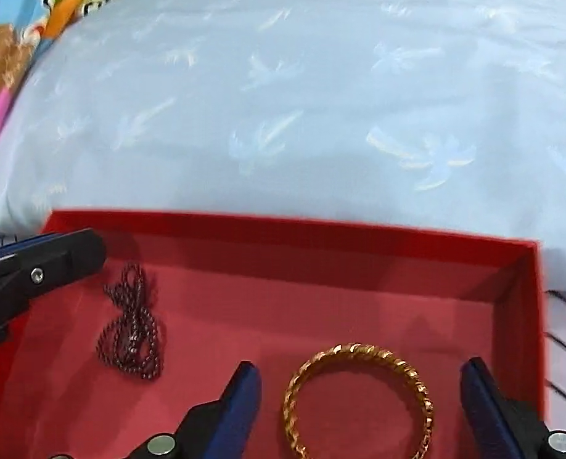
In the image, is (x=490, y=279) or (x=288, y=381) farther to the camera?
(x=288, y=381)

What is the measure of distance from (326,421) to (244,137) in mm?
146

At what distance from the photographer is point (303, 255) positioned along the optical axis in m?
0.155

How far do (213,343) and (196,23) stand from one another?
11.85 inches

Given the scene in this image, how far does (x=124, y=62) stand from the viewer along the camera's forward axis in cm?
31.9

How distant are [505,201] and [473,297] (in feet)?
0.143

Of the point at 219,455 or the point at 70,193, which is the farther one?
the point at 70,193

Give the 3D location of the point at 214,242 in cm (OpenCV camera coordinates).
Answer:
(-3.0, 0.5, 16.6)

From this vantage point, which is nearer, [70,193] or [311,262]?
[311,262]

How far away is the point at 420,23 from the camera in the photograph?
0.237 metres

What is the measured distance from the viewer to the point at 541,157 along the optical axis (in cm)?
14.5

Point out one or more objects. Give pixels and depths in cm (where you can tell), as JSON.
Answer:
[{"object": "light blue quilt", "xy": [389, 74], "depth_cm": 20.5}, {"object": "gold open bangle", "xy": [360, 422]}, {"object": "red tray", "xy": [297, 228], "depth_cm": 14.2}]

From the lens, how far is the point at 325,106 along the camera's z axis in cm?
20.0

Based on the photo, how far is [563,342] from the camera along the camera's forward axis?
0.407 ft

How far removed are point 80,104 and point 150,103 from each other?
0.098 m

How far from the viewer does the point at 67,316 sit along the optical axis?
203 millimetres

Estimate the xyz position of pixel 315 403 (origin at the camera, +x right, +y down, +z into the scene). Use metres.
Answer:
(0.011, 0.070, 0.142)

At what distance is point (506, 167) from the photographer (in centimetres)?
14.7
